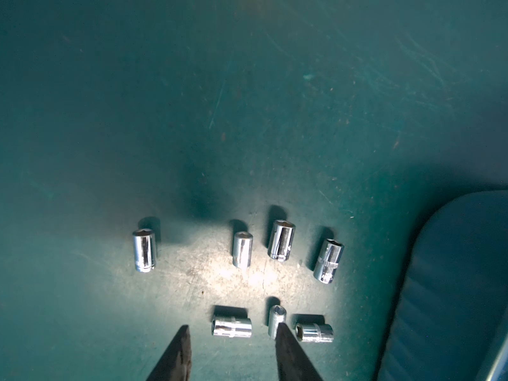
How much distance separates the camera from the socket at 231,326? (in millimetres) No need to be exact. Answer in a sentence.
The camera is separated from the socket at 231,326 by 142 mm.
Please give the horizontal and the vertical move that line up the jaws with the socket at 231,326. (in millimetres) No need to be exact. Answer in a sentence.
Depth aside, aligning with the socket at 231,326 needs a move of 2 mm to the left and 48 mm down.
